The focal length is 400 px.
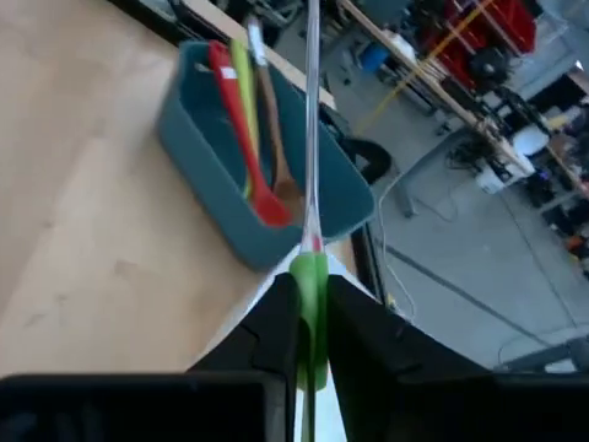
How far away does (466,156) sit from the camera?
3.41m

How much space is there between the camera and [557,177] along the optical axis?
4.75m

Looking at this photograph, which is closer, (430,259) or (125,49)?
(125,49)

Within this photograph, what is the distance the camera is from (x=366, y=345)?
6.9cm

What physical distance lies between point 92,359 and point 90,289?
42mm

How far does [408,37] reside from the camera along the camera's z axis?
2245mm

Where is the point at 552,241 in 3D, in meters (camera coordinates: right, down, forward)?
(3.009, 0.238, 4.790)

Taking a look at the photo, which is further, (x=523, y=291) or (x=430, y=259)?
(x=523, y=291)

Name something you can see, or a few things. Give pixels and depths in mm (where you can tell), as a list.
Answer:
- stick (312, 111)
- teal bin (257, 160): 326 mm
- green spatula (307, 285): 100 mm

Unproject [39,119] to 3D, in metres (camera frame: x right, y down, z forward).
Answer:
(-0.180, -0.072, 0.268)

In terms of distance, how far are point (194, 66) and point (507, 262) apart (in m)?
4.33

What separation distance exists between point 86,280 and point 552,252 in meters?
5.50

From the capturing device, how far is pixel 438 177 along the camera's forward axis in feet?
12.54

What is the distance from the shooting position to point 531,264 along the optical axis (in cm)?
443.1

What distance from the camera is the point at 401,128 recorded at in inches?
166.74

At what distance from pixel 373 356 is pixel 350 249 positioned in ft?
1.27

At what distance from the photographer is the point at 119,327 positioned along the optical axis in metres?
0.23

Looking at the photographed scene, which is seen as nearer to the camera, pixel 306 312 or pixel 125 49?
pixel 306 312
